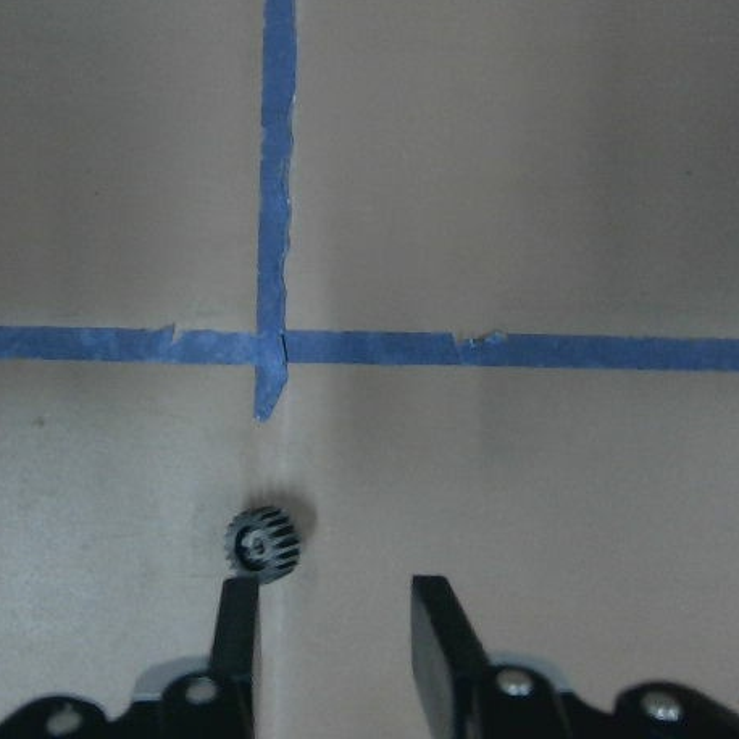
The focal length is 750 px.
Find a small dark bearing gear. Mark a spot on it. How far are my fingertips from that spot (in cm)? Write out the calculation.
Where the fingertips would meet: at (334, 622), depth ≈ 16.0 cm
Small dark bearing gear: at (263, 544), depth ≈ 23.0 cm
Ahead = object depth − fingertip depth = 23.0 − 16.0 = 7.0 cm
Right of the fingertips ≈ -1.6 cm
Down from the fingertips ≈ 0.1 cm
Distance = √(ahead² + right² + down²) = √(7.0² + (-1.6)² + 0.1²) = 7.2 cm
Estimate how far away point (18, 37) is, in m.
0.220
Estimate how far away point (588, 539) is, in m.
0.233
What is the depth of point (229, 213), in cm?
22.4
